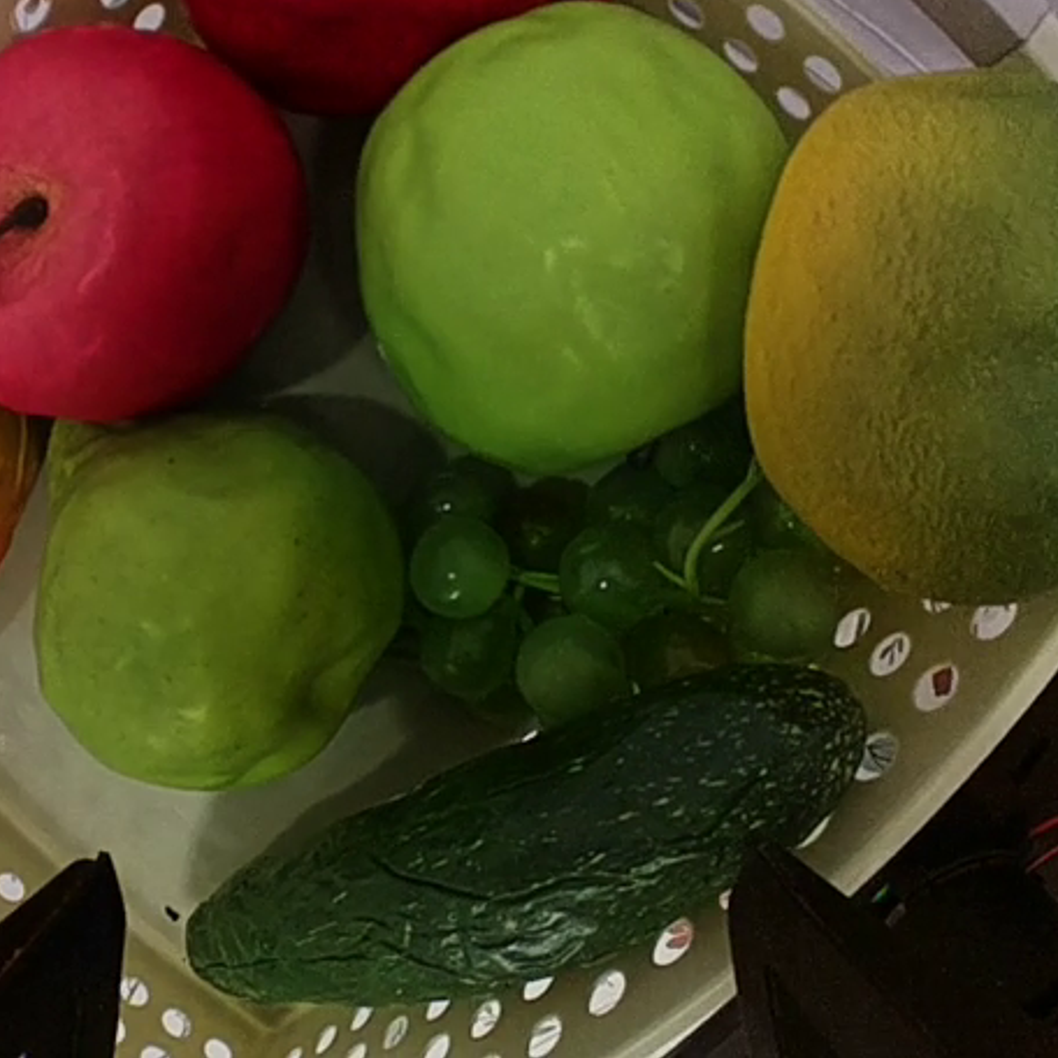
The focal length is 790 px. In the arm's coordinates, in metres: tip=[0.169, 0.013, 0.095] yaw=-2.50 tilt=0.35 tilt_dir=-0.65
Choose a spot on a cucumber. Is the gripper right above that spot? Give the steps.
Cucumber: at (544, 857)
Going straight down, the gripper lands at: (440, 821)
Gap right in the picture ≈ 0.016 m
Gap up in the picture ≈ -0.002 m
Picture right, in the arm's axes = (cos(yaw), sin(yaw)) = (cos(-2.50), sin(-2.50)) = (-0.801, -0.598)
Picture up, in the arm's axes = (-sin(yaw), cos(yaw)) = (0.598, -0.801)
Move = gap right × picture right + gap up × picture up = 0.016 × (-0.801, -0.598) + (-0.002) × (0.598, -0.801) = (-0.014, -0.008) m
Target = tip + move = (0.169, 0.013) + (-0.014, -0.008) = (0.155, 0.005) m
Length of the move = √((-0.014)² + (-0.008)²) = 0.016 m
Lined up (within 0.02 m)? 0.016 < 0.02, so yes
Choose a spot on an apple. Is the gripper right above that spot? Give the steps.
Apple: at (112, 226)
Going straight down, the gripper lands at: (440, 821)
Gap right in the picture ≈ -0.047 m
Gap up in the picture ≈ 0.091 m
Picture right, in the arm's axes = (cos(yaw), sin(yaw)) = (cos(-2.50), sin(-2.50)) = (-0.801, -0.598)
Picture up, in the arm's axes = (-sin(yaw), cos(yaw)) = (0.598, -0.801)
Move = gap right × picture right + gap up × picture up = -0.047 × (-0.801, -0.598) + 0.091 × (0.598, -0.801) = (0.092, -0.045) m
Target = tip + move = (0.169, 0.013) + (0.092, -0.045) = (0.261, -0.032) m
Length of the move = √(0.092² + (-0.045)²) = 0.102 m
Lined up (within 0.02 m)? 0.102 ≥ 0.02, so no
